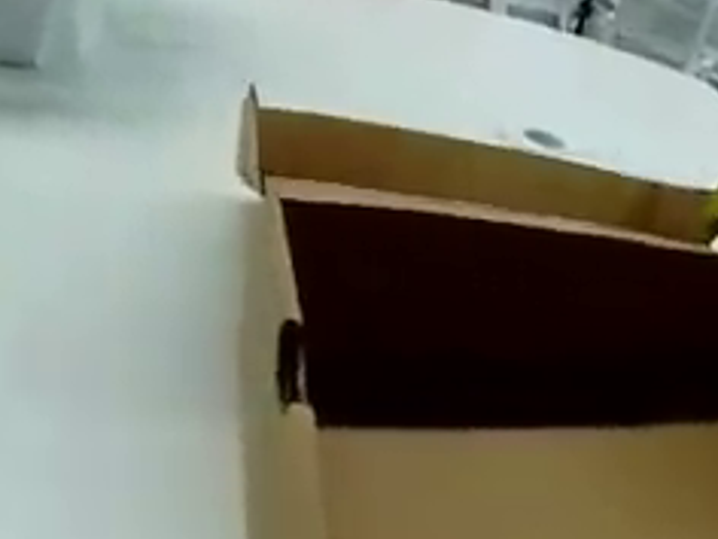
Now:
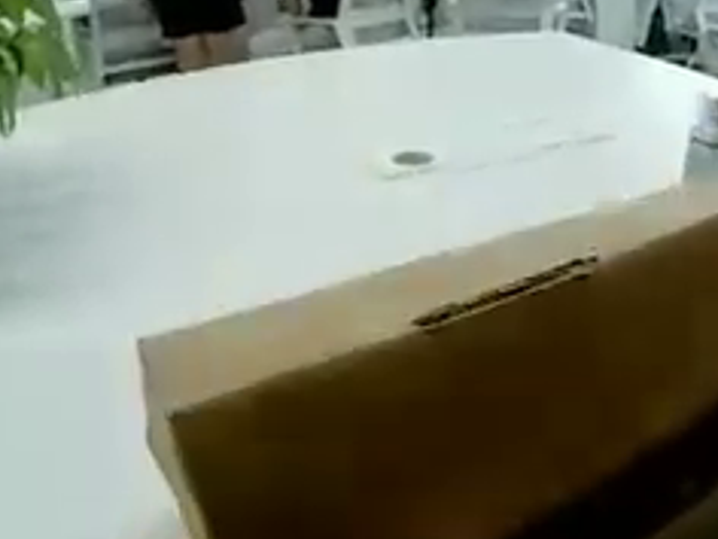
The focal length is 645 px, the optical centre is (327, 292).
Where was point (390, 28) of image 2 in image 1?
[542, 17]
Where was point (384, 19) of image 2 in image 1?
[540, 6]
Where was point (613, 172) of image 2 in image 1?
out of view
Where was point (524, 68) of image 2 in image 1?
[666, 101]
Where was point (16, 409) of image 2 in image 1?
[80, 222]
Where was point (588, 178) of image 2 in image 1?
hidden
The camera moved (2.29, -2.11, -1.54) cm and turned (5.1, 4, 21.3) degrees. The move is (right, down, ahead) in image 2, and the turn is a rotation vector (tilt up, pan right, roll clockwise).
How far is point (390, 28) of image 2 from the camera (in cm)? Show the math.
Same point in image 1: (542, 17)
Lens distortion: too large to triangulate
Depth by eye ≈ 283.7 cm
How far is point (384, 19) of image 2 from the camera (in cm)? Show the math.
Same point in image 1: (540, 6)
Lens distortion: too large to triangulate
Depth by eye ≈ 279.5 cm
